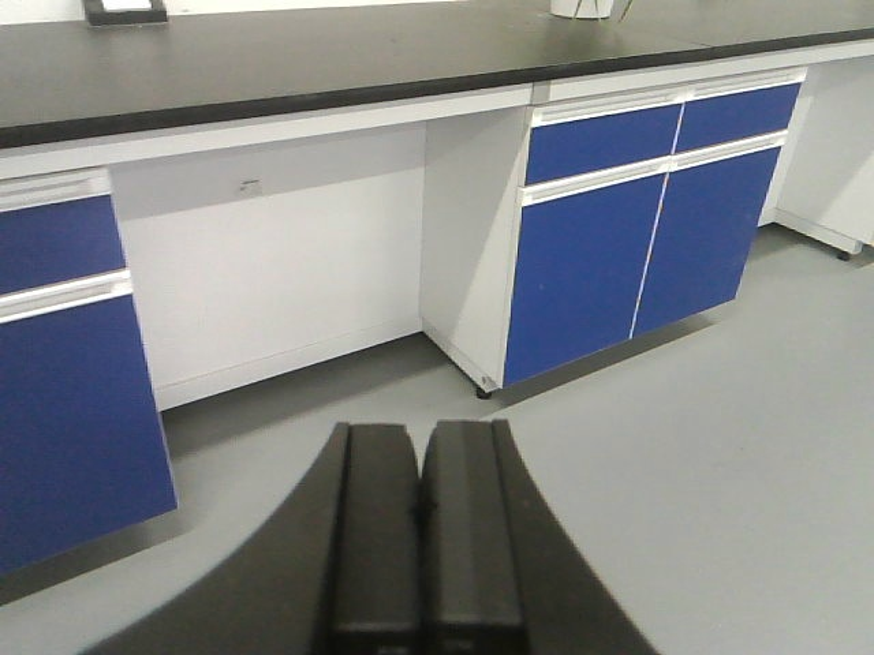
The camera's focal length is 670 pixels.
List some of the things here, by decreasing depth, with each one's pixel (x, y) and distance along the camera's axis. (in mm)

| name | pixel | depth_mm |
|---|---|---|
| blue and white cabinet | [557, 234] | 1320 |
| blue and white cabinet | [83, 457] | 1010 |

